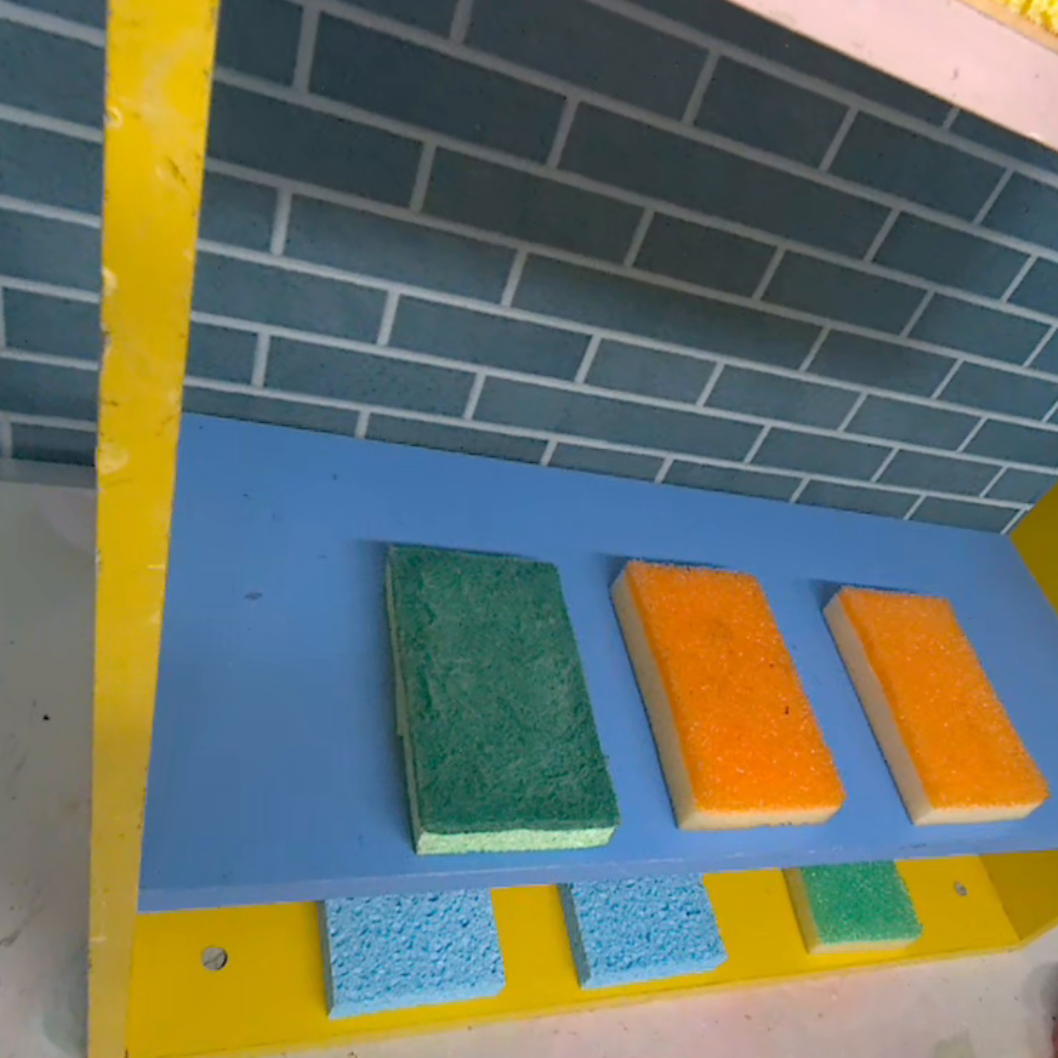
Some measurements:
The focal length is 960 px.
If the big green sponge at (498, 707) is pushed straight away from the low green sponge at (855, 904), which way does the big green sponge at (498, 707) slide in the image, left or right?
A: left
B: right
A: left
If someone pokes the left side of the orange sponges at (731, 701) from the camera's perspective, does it slide closer or farther with respect to the big green sponge at (498, 707)?
A: farther
B: closer
A: farther
Dragging a cursor across the photo from the left edge to the right edge, which would it pass first, the orange sponges at (731, 701) or the light-blue sponges at (413, 951)?
A: the orange sponges
B: the light-blue sponges
B: the light-blue sponges
After spinning the image half a turn, is the low green sponge at (855, 904) on the left-hand side?
A: yes
B: no
A: yes
